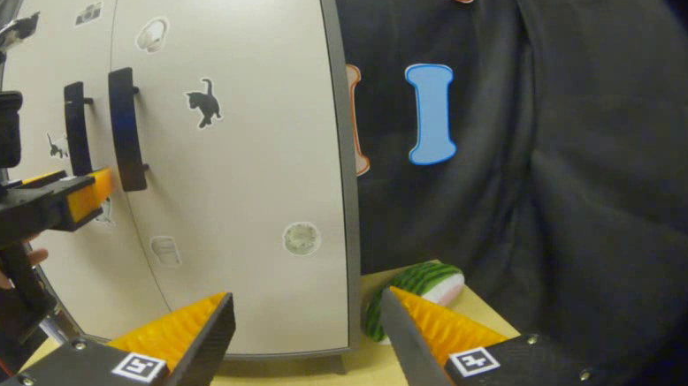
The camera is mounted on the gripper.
Q: how about point x=446, y=15, is it farther than 1100 mm from the camera
A: No.
Q: Of point x=523, y=273 and point x=429, y=310, which lies nearer to the camera? Tell me briefly.
A: Point x=429, y=310.
Q: In this image, which is closer: point x=429, y=77 or point x=162, y=18? Tell me briefly.
A: Looks like point x=162, y=18.
Q: For this image, determine the depth of point x=544, y=167. Tell me briefly.
A: 703 mm, roughly.
Q: Depth reading at point x=320, y=185? Tell me briefly.
A: 301 mm.
Q: Distance, point x=320, y=185 to point x=446, y=15? Tell me briefly.
A: 690 mm or so.
